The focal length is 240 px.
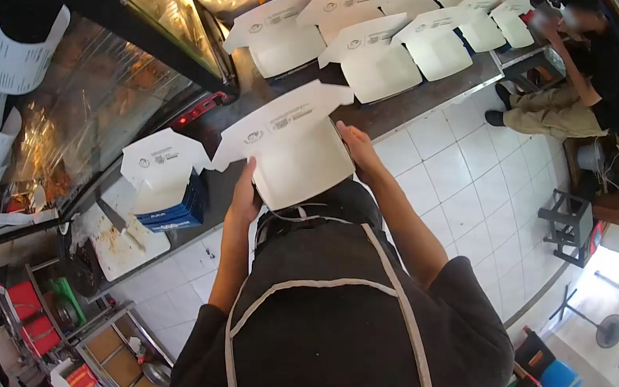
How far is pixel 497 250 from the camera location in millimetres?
1419

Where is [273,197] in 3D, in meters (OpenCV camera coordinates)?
(-0.080, 0.009, 0.543)

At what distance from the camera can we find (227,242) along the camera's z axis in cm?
42.4

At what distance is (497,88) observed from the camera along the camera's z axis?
1.28 metres

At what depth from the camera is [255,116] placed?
35.0 centimetres

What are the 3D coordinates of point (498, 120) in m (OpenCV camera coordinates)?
(1.303, -0.493, 1.243)

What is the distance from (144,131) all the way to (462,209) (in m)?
1.71

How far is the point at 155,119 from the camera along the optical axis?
0.50 meters

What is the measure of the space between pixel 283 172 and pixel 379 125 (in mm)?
287

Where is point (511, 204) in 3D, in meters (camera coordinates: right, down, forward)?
(1.501, 0.095, 1.339)

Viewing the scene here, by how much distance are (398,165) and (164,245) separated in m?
1.28

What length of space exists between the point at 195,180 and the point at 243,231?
8.87 inches

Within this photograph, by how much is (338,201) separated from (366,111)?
0.26 m

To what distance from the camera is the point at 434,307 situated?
206mm

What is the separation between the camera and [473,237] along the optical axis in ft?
4.64

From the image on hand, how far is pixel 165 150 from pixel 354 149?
0.46 m

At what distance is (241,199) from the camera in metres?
0.44

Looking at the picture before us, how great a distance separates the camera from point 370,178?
42.8cm
